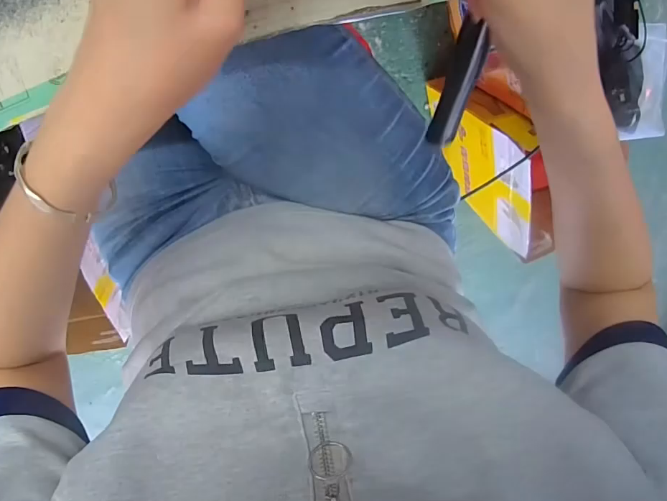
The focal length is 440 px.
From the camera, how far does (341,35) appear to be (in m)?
0.294

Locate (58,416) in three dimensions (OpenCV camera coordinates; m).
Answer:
(-0.158, 0.107, 0.215)

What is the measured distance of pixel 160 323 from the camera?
313 millimetres

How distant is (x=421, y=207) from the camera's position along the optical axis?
369mm

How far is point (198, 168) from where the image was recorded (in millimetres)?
380

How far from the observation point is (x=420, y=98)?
95.3cm

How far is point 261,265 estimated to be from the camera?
0.995 ft

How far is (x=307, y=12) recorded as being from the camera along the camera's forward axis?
8.65 inches

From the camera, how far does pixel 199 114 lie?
0.967 feet

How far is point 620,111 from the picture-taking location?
561 mm
